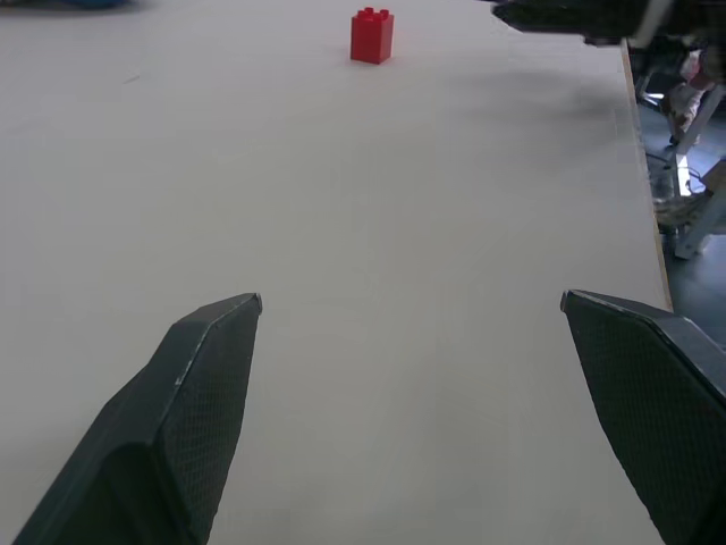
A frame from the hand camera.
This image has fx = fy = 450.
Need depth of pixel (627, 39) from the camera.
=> about 0.305 metres
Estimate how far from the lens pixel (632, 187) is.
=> about 0.263 metres
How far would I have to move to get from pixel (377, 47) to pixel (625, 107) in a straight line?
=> about 0.210 metres
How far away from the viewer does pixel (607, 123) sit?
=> about 0.328 metres
